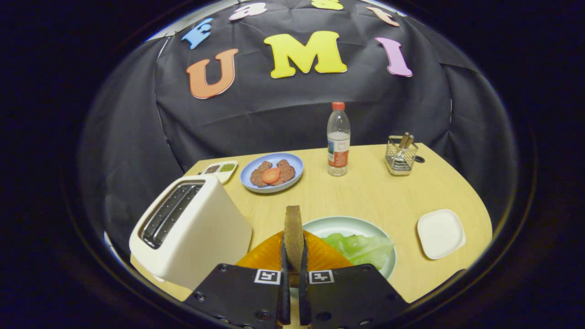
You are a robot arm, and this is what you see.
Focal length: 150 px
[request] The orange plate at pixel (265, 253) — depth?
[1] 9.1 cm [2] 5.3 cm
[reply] 1
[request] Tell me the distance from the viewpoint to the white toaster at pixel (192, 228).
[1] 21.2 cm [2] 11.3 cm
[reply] 2
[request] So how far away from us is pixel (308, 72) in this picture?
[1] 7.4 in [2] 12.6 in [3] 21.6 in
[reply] 3
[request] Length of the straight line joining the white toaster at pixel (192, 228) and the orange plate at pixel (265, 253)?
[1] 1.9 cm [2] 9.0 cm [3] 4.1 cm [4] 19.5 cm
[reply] 2
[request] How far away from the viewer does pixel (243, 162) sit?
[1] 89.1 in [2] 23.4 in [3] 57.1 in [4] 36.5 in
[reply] 2
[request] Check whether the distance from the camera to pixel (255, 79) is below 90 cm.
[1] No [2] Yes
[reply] 2
